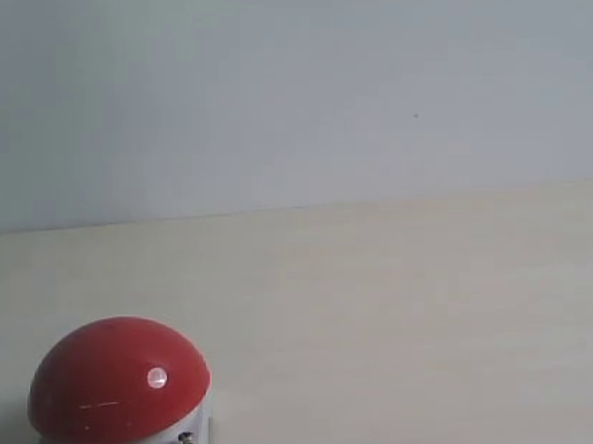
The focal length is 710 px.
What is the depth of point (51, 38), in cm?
58.6
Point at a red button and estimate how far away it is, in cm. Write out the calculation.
Location: (124, 377)
Endpoints: (119, 318), (119, 443)
Span in the image = 443 - 318 = 125 px
True span ≈ 6.8 cm
Depth = focal length · true span / span in the image = 710 · 6.8 / 125 = 38.6 cm
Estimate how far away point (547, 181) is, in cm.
71.5
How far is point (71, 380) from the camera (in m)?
0.35
